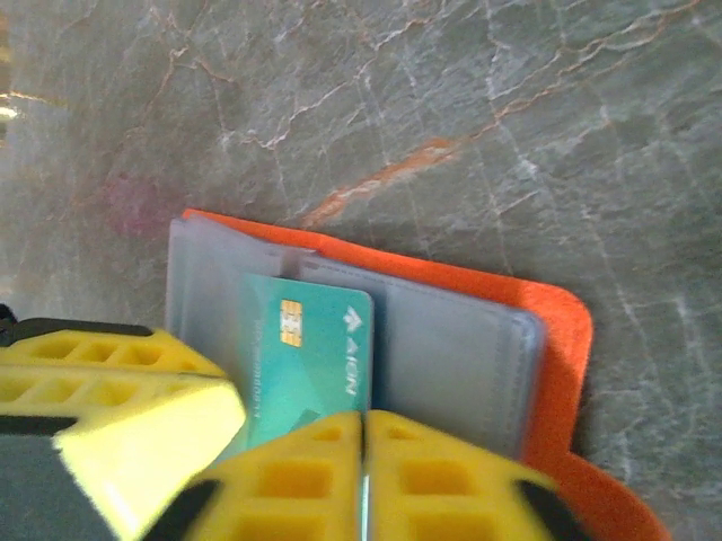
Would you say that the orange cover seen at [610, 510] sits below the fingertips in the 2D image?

Yes.

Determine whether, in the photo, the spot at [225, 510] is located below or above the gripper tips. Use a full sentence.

The spot at [225, 510] appears below the gripper tips in the photo.

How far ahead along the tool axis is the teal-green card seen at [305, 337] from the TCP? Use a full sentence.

The approach depth from the fingertips to the teal-green card seen at [305, 337] is about 0.7 in.

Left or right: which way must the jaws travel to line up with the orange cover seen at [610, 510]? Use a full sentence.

Relative to the gripper, the orange cover seen at [610, 510] is on the right.

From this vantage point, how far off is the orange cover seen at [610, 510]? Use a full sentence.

The orange cover seen at [610, 510] lies at roughly 3.0 in from the camera.

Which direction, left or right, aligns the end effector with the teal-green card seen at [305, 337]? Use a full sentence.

With the gripper as reference, the teal-green card seen at [305, 337] sits to the left.

